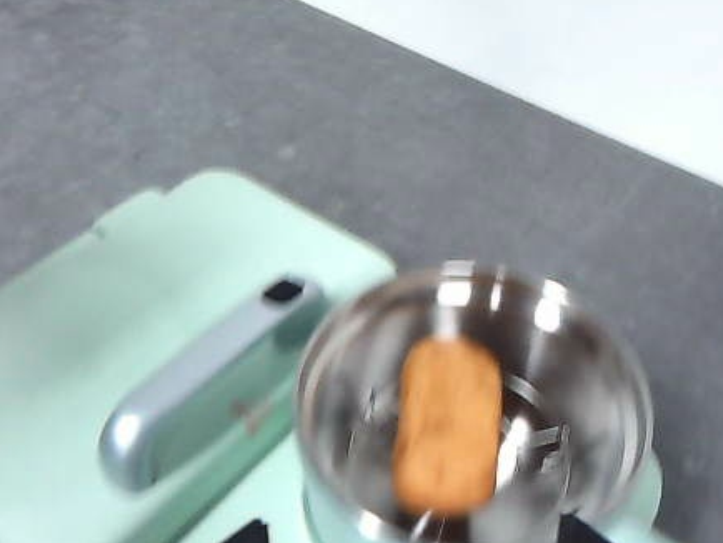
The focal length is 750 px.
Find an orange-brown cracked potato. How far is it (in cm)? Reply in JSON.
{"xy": [443, 463], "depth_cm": 31.3}
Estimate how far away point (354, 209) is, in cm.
60.2
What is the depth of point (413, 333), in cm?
37.2
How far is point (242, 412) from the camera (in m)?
0.38
